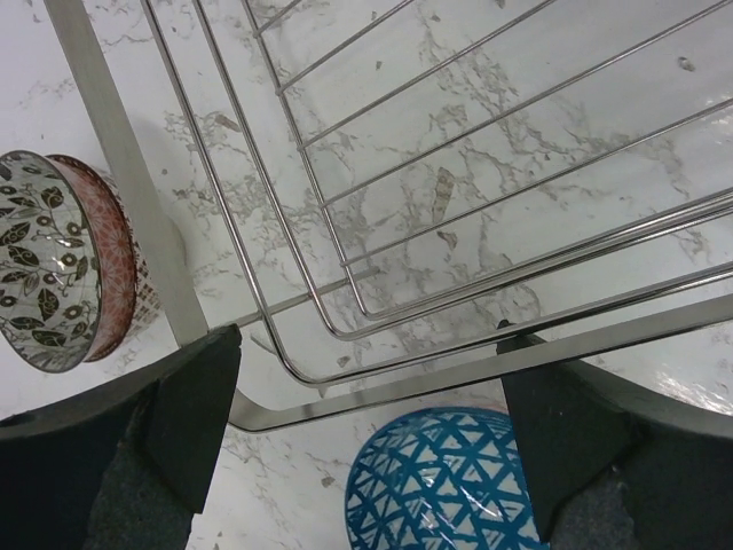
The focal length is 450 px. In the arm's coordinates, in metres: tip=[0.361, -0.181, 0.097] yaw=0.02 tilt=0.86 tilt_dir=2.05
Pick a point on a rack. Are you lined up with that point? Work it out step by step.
Rack: pixel (553, 260)
Going straight down, the gripper lands at: (446, 295)
Gap right in the picture ≈ 0.049 m
Gap up in the picture ≈ 0.019 m
Picture right, in the arm's axes = (cos(yaw), sin(yaw)) = (cos(0.02), sin(0.02)) = (1.000, 0.020)
Picture up, in the arm's axes = (-sin(yaw), cos(yaw)) = (-0.020, 1.000)
Move = gap right × picture right + gap up × picture up = 0.049 × (1.000, 0.020) + 0.019 × (-0.020, 1.000) = (0.049, 0.020) m
Goal = tip + move = (0.361, -0.181) + (0.049, 0.020) = (0.410, -0.161) m
Distance to move = √(0.049² + 0.020²) = 0.053 m
Lined up (within 0.02 m)? 0.053 ≥ 0.02, so no
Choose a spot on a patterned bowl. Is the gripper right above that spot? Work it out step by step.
Patterned bowl: pixel (67, 260)
Going straight down, the gripper lands at: (446, 295)
Gap right in the picture ≈ -0.236 m
Gap up in the picture ≈ 0.011 m
Picture right, in the arm's axes = (cos(yaw), sin(yaw)) = (cos(0.02), sin(0.02)) = (1.000, 0.020)
Picture up, in the arm's axes = (-sin(yaw), cos(yaw)) = (-0.020, 1.000)
Move = gap right × picture right + gap up × picture up = -0.236 × (1.000, 0.020) + 0.011 × (-0.020, 1.000) = (-0.236, 0.006) m
Goal = tip + move = (0.361, -0.181) + (-0.236, 0.006) = (0.125, -0.175) m
Distance to move = √((-0.236)² + 0.006²) = 0.236 m
Lined up (within 0.02 m)? 0.236 ≥ 0.02, so no
